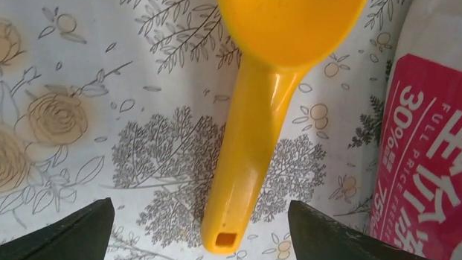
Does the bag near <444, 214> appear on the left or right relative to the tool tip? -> Right!
